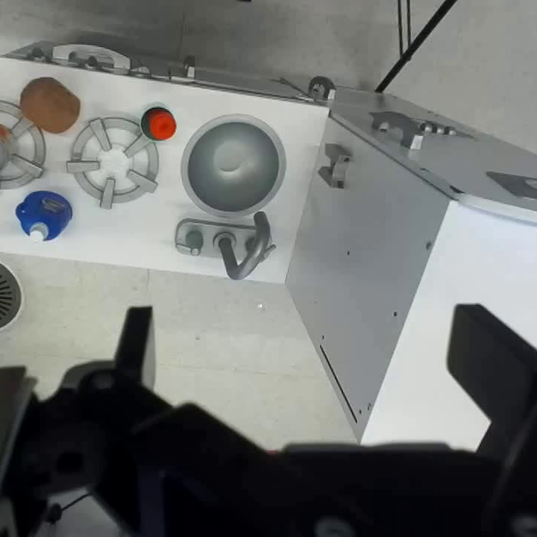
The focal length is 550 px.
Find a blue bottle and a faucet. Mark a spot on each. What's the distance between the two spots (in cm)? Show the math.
Blue bottle: at (45, 211), depth ≈ 80.8 cm
Faucet: at (257, 245), depth ≈ 75.3 cm
Gap in the image plane ≈ 31.2 cm
Depth gap = 80.8 − 75.3 = 5.5 cm
Total distance = √(gap in the image plane² + depth gap²) = √(31.2² + 5.5²) = 31.7 cm
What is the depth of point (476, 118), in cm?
126.1
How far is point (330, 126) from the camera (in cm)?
78.9
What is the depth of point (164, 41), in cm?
114.5
